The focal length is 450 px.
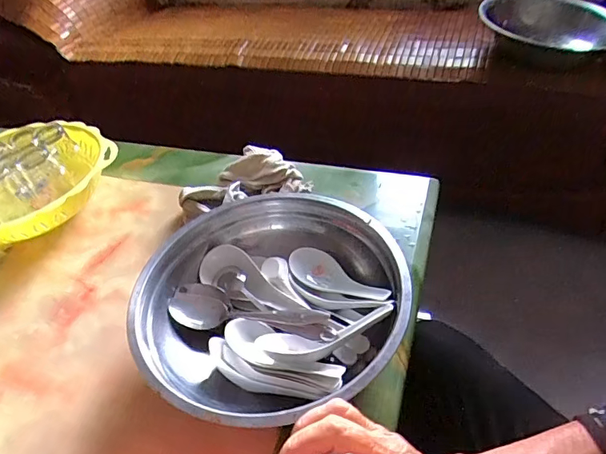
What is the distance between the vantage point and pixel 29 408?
1.450 ft

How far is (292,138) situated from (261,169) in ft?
2.220

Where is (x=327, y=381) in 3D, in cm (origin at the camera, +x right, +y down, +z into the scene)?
(2.1, 13.1, 38.2)

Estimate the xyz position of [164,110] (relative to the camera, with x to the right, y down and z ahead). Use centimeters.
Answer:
(-40.3, -33.9, 132.0)

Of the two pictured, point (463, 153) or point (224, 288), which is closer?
point (224, 288)

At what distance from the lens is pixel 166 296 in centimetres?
47.4

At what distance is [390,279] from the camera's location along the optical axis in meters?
0.446

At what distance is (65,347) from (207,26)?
1.066 m

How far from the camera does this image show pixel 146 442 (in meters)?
0.411

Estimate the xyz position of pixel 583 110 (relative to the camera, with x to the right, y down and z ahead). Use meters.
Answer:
(0.581, -0.241, 0.936)

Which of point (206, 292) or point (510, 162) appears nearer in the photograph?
point (206, 292)

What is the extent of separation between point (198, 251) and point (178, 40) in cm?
86.5

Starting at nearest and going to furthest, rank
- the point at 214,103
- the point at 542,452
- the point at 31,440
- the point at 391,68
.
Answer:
the point at 542,452, the point at 31,440, the point at 391,68, the point at 214,103

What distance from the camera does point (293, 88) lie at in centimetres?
108.9

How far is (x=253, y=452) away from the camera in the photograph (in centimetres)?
38.7

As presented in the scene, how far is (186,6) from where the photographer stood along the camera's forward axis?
4.506 ft

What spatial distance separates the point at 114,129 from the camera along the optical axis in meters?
1.436

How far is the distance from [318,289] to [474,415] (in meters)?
0.228

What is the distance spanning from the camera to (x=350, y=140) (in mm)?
1147

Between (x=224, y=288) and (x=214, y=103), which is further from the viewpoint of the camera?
(x=214, y=103)

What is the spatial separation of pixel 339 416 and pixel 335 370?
10.0 centimetres

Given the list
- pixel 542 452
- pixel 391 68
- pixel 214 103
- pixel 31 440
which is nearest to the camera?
pixel 542 452

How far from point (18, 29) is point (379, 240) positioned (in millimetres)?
1222
